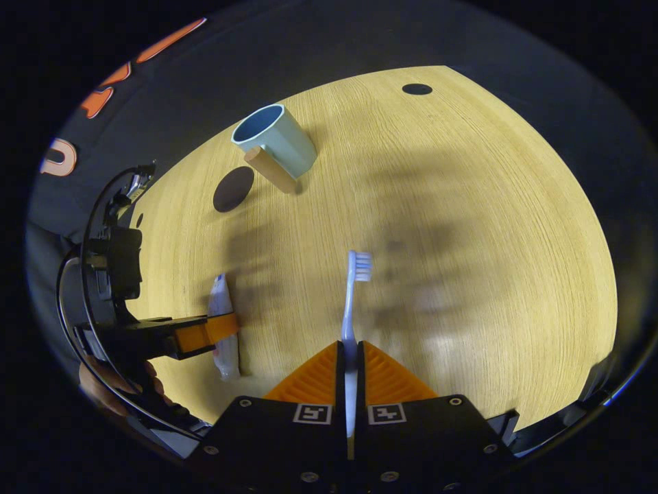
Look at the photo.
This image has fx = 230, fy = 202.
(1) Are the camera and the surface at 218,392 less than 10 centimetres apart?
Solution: no
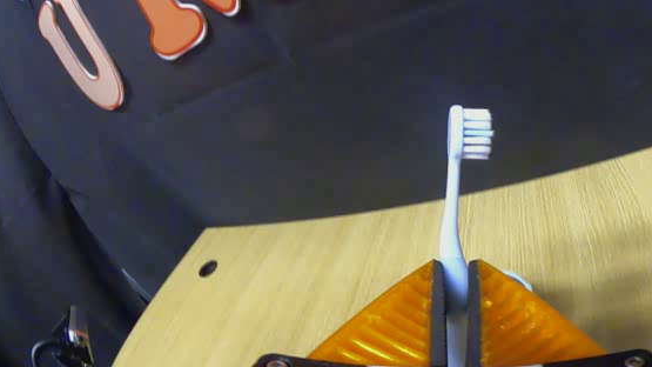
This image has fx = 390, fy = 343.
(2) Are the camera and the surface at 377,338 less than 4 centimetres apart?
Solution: no
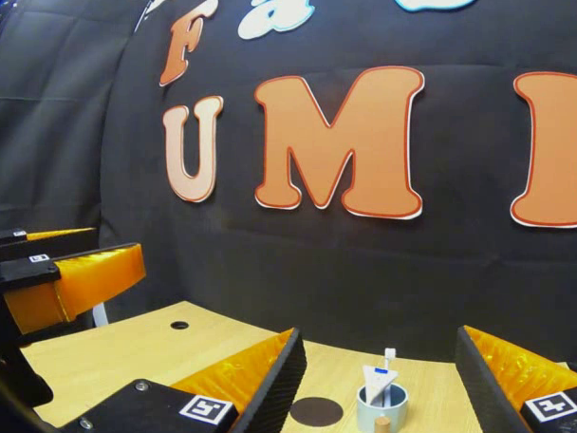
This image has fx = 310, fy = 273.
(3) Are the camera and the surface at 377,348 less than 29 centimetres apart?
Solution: no
